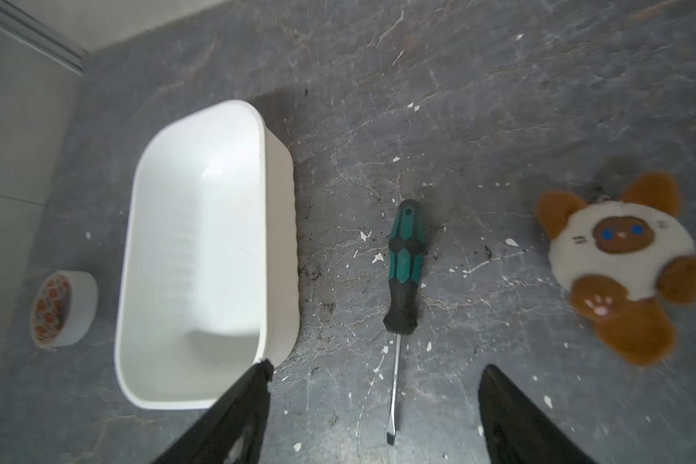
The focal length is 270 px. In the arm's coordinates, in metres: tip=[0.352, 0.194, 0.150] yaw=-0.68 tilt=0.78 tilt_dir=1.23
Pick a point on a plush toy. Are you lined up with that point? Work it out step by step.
Plush toy: pixel (622, 250)
Where the gripper would land if lowered vertically: (438, 332)
Error right in the picture ≈ 0.117 m
Error up in the picture ≈ 0.051 m
Picture right, in the arm's axes = (cos(yaw), sin(yaw)) = (cos(-0.68), sin(-0.68)) = (0.778, -0.629)
Picture up, in the arm's axes = (-sin(yaw), cos(yaw)) = (0.629, 0.778)
Move = error right * picture right + error up * picture up = 0.117 * (0.778, -0.629) + 0.051 * (0.629, 0.778) = (0.123, -0.034) m
New position = tip + move = (0.352, 0.194) + (0.123, -0.034) = (0.475, 0.160) m
Distance to move = sqrt(0.123^2 + (-0.034)^2) = 0.128 m
Lined up (within 0.02 m)? 0.128 >= 0.02, so no
